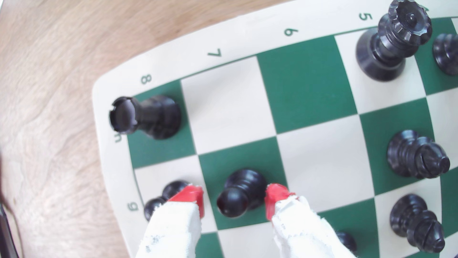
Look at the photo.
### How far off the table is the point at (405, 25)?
Its height is 52mm.

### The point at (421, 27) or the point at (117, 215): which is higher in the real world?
It's the point at (421, 27).

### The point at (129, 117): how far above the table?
Its height is 34mm.

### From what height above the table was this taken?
The camera is at 129mm.

